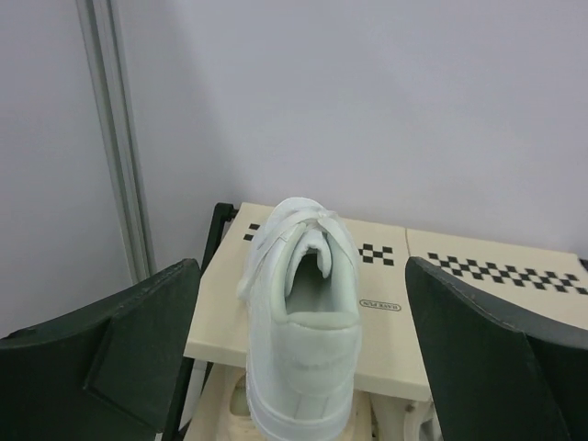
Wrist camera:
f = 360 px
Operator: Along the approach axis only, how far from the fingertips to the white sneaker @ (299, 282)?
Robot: 6.2 centimeters
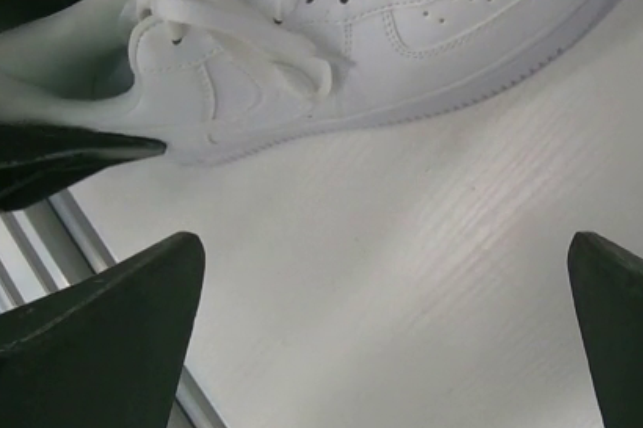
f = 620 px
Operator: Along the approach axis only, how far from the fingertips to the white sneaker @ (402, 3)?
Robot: 12.3 centimeters
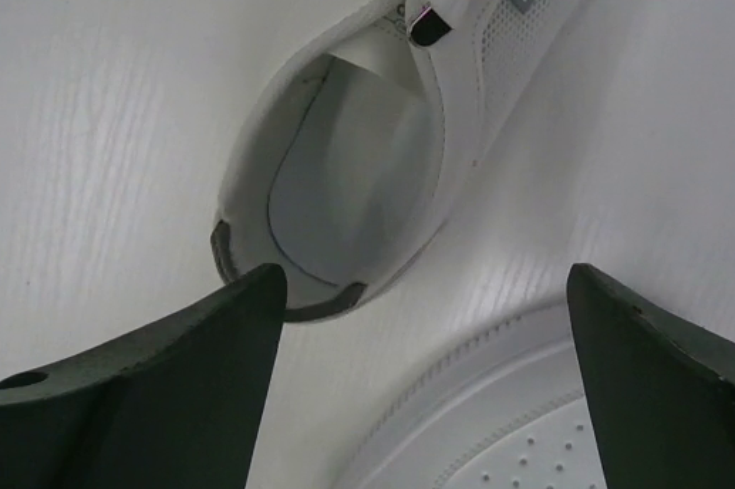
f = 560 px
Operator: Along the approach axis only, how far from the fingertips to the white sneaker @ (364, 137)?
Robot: 8.4 centimeters
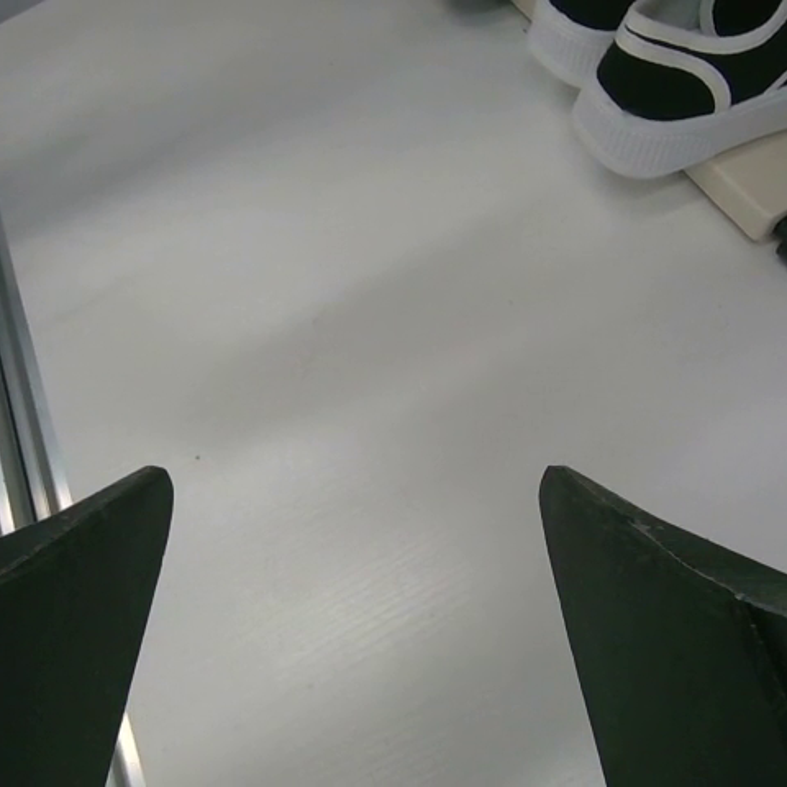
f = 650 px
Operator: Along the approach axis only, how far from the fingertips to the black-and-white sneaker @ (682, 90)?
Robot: 26.2 centimeters
